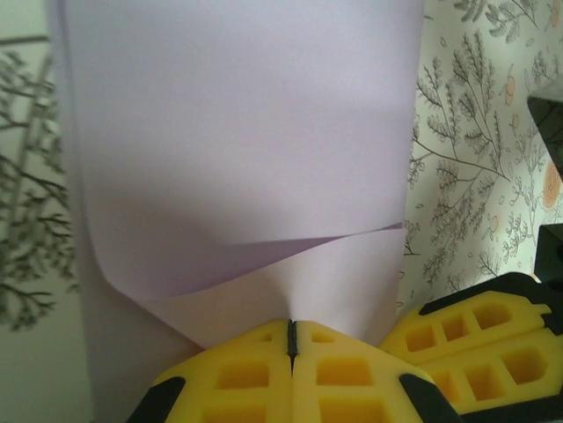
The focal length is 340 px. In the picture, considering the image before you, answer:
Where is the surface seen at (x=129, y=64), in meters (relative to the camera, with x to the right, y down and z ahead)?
(-0.028, -0.027, 0.062)

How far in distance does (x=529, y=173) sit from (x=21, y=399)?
0.245 metres

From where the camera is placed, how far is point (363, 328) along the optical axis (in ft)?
0.386

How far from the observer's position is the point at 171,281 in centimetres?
7.3

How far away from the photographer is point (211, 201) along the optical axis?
77 mm

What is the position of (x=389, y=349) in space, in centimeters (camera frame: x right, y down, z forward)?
(3.7, 4.8, 11.9)

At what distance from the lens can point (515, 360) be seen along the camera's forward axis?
0.095 metres

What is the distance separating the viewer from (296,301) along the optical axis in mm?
97

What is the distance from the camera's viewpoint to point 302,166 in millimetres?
92

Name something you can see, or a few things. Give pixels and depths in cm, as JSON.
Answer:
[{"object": "sheet", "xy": [246, 150], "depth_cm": 8.1}]

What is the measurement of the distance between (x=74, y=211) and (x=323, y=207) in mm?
62

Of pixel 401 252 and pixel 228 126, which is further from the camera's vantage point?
pixel 401 252

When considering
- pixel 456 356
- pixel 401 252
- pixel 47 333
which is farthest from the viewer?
pixel 401 252

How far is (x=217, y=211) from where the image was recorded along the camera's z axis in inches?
3.07

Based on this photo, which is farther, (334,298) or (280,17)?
(334,298)

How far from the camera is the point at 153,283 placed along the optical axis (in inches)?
2.79

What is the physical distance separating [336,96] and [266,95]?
0.94 inches

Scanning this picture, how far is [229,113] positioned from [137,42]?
0.073 ft
